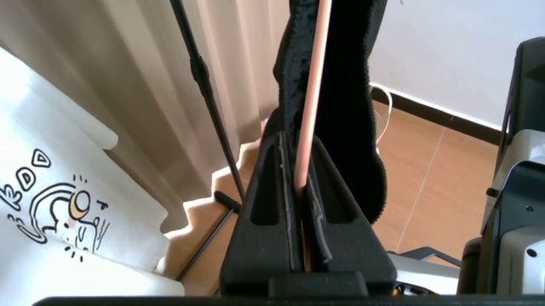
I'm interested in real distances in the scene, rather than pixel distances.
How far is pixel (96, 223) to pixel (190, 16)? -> Approx. 22.1in
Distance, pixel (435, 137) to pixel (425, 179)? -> Approx. 10.2in
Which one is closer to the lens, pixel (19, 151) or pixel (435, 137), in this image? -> Pixel (19, 151)
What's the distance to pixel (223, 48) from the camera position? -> Approx. 36.3in
